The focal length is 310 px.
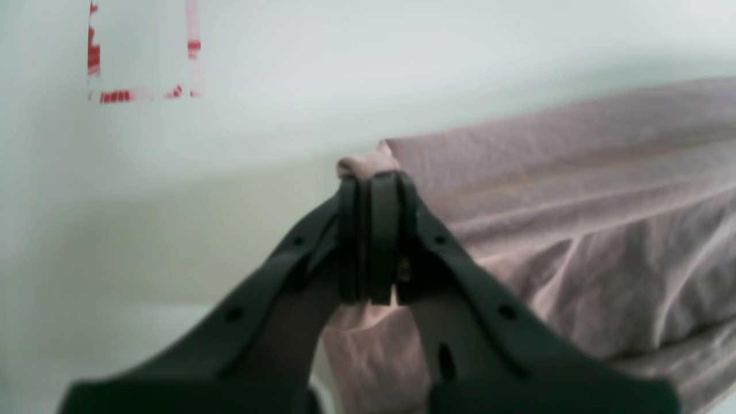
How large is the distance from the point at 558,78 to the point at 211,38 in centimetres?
25.4

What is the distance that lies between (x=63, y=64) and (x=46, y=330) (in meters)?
0.199

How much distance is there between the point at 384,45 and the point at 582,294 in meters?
0.214

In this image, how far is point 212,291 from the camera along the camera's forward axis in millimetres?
220

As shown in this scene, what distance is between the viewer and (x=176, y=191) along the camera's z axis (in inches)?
8.84

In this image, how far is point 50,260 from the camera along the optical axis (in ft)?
0.729

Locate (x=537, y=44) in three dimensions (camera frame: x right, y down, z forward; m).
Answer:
(0.116, -0.118, 0.221)

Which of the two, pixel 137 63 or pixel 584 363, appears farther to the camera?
pixel 137 63

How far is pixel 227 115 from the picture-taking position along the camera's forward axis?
0.749 feet

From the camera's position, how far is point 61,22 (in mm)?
235

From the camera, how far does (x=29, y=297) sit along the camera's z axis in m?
0.221

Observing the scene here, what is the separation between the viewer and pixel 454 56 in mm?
225

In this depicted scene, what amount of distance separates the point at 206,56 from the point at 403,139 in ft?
0.529

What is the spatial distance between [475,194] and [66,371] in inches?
12.27

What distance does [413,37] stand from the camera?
0.228m

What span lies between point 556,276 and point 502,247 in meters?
0.038

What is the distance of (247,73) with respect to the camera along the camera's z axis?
0.230 meters

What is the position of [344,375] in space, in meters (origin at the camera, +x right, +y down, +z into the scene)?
(-0.018, 0.102, 0.192)

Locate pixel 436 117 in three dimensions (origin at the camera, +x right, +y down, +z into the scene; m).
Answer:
(0.044, -0.066, 0.222)

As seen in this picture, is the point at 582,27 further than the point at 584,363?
Yes

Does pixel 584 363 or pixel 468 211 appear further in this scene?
pixel 468 211
